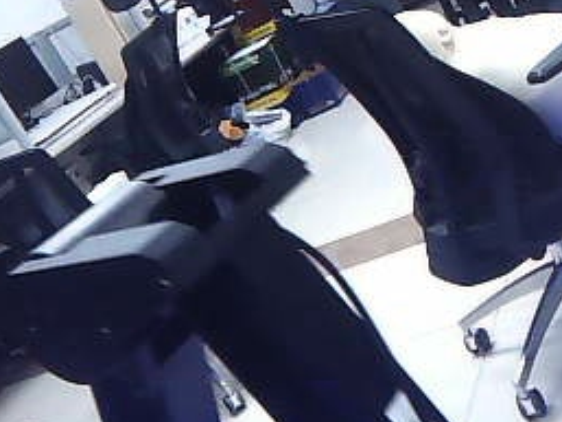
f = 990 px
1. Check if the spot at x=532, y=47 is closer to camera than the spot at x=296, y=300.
no
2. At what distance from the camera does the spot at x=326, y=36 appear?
1.87 m
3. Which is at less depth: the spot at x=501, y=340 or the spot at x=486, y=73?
the spot at x=486, y=73
